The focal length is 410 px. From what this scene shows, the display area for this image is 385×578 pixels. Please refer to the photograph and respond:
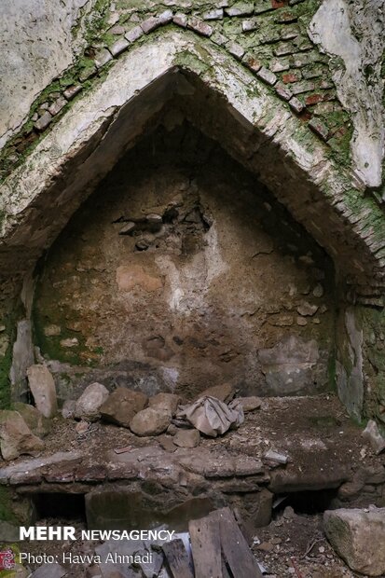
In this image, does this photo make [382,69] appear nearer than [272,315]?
Yes

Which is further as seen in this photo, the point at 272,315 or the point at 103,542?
the point at 272,315

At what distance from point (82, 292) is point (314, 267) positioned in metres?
1.85

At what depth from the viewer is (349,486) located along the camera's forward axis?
2557 mm

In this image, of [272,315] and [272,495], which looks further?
[272,315]

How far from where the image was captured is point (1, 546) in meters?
2.42

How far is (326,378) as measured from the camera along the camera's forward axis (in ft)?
11.0

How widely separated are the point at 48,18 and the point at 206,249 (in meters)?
1.82

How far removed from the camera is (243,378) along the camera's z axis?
333 cm

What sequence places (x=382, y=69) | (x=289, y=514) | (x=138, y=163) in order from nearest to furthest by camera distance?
(x=382, y=69)
(x=289, y=514)
(x=138, y=163)

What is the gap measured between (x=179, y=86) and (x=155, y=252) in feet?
4.13

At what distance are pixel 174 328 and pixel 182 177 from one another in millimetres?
1207

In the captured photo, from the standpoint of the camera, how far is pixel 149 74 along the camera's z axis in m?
2.30

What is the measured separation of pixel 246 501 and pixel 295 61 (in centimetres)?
260

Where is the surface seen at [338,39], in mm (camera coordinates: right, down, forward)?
(825, -1406, 2330)

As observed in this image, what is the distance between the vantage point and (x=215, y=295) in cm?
329

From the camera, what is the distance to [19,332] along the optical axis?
9.65 feet

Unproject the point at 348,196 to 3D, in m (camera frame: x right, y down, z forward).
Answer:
(0.89, -0.53, 2.37)

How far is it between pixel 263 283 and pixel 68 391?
1.75 meters

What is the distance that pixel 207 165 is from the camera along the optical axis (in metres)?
3.26

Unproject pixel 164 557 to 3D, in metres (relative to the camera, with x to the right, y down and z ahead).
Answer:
(-0.15, 1.44, 2.22)

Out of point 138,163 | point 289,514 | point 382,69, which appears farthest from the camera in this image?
point 138,163

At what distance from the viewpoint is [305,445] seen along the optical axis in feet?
8.90
